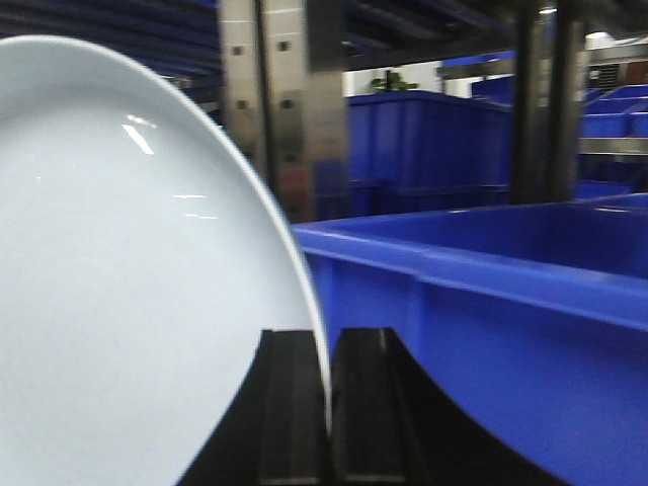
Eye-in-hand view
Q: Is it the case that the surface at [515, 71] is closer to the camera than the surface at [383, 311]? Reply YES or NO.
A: NO
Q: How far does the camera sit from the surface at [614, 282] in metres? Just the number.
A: 0.187
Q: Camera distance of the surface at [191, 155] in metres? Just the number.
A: 0.149
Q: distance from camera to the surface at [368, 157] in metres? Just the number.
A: 0.920
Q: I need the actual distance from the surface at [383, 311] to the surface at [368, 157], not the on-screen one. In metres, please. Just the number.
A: 0.655
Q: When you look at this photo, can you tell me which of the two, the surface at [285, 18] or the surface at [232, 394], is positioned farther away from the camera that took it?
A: surface at [285, 18]
